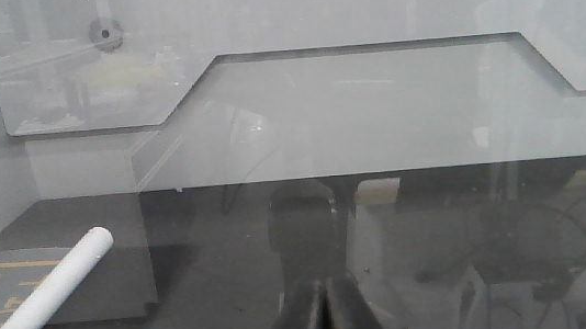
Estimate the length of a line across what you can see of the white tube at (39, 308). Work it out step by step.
Real span ≈ 3.2 cm
Edge pixels: (27, 298), (50, 317)
Apparent span = √((50 - 27)² + (317 - 298)²) = 30 px
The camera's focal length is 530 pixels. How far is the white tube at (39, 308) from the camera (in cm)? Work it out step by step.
Depth = focal length × real span / apparent span = 530 × 3.2 / 30 = 56.5 cm
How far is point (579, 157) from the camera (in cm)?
98.8
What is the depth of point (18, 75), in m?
0.881
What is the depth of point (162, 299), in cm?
63.4
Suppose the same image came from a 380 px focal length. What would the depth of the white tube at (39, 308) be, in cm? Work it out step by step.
Depth = focal length × real span / apparent span = 380 × 3.2 / 30 = 40.5 cm
